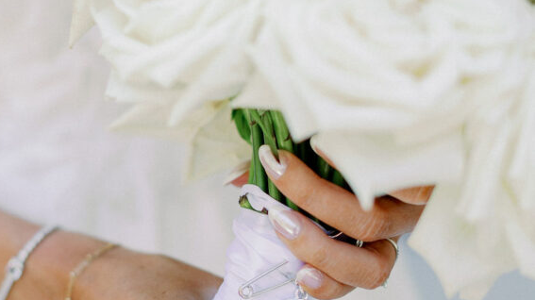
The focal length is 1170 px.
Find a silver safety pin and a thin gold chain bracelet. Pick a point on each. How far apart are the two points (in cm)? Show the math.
Silver safety pin: pixel (250, 287), depth ≈ 48.9 cm
Thin gold chain bracelet: pixel (71, 287), depth ≈ 60.2 cm
Gap in the image plane ≈ 9.0 cm
Depth gap = 60.2 - 48.9 = 11.3 cm
Distance = √(gap in the image plane² + depth gap²) = √(9.0² + 11.3²) = 14.4 cm
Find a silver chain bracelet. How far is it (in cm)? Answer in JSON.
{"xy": [19, 266], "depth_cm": 62.5}
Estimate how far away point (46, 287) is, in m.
0.62
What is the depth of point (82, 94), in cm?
68.7
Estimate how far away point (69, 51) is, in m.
0.68
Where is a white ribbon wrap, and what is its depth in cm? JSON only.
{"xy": [246, 269], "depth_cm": 49.3}
